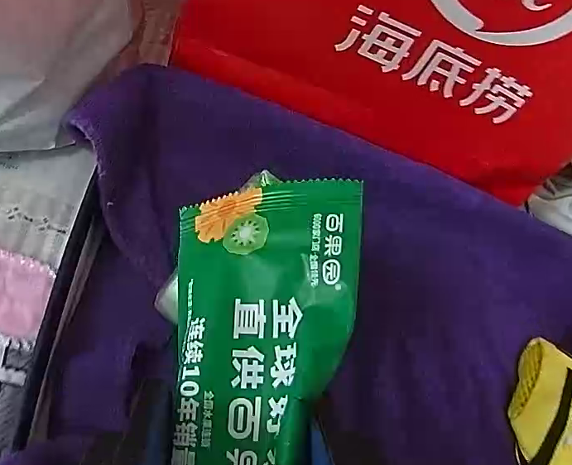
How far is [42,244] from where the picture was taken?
0.192 meters

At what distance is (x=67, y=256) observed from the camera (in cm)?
16.2

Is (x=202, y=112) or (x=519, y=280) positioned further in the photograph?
(x=519, y=280)

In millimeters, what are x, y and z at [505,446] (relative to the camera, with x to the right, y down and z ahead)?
(116, 107, 228)

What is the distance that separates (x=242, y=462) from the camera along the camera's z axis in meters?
0.098

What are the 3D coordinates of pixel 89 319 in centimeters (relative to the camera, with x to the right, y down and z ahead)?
(-7.0, 3.1, 17.1)

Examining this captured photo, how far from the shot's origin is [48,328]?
0.490 ft

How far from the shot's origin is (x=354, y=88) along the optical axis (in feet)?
0.753

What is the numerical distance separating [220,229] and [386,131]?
161mm

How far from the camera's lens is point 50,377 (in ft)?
0.493

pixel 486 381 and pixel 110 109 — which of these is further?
pixel 486 381

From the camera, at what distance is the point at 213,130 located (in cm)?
22.7

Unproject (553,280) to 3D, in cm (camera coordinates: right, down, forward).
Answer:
(17.3, 2.8, 29.5)

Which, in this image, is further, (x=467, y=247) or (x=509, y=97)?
(x=467, y=247)

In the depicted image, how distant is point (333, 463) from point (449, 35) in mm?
181

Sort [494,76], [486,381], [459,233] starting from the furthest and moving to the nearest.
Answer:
1. [459,233]
2. [486,381]
3. [494,76]

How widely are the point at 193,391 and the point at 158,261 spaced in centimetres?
10.2

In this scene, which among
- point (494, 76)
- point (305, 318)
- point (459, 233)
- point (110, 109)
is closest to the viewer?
point (305, 318)

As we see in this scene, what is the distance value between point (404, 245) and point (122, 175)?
147mm

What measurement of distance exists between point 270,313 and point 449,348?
169 millimetres

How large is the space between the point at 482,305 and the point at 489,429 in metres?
0.070

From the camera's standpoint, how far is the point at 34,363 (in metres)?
0.139

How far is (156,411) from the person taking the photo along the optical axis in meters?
0.096
